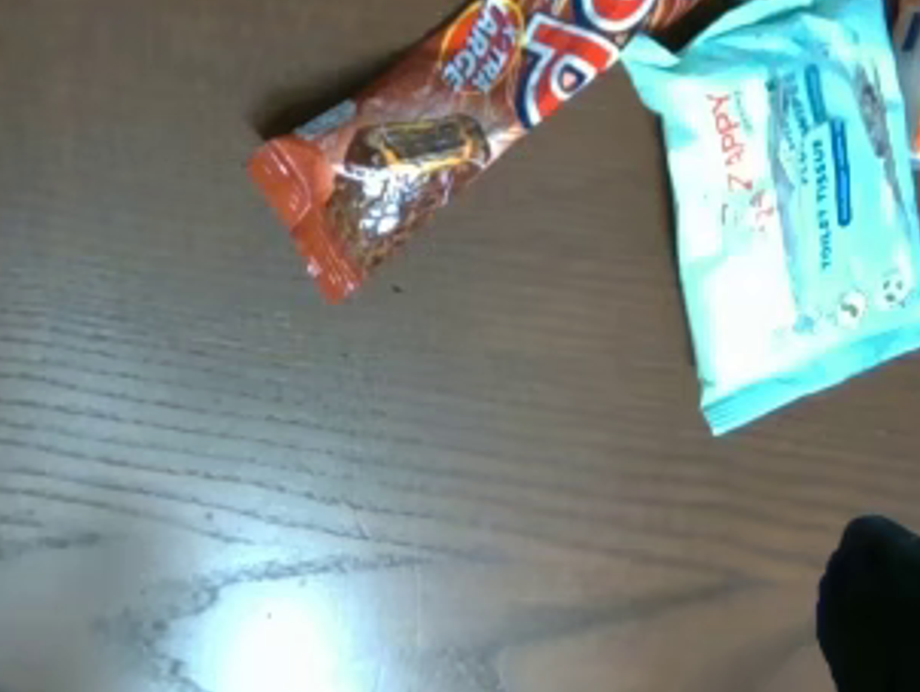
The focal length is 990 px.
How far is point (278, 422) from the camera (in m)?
0.32
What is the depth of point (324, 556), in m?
0.32
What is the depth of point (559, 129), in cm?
31.0
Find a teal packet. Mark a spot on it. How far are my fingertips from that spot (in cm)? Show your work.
Where the fingertips would meet: at (336, 571), depth ≈ 9.5 cm
Teal packet: at (775, 99), depth ≈ 27.9 cm
Forward = object depth − fingertip depth = 27.9 − 9.5 = 18.4 cm
Right of the fingertips ≈ 12.2 cm
Down from the fingertips ≈ -6.8 cm
Straight-line distance = √(forward² + right² + down²) = √(18.4² + 12.2² + (-6.8)²) = 23.1 cm
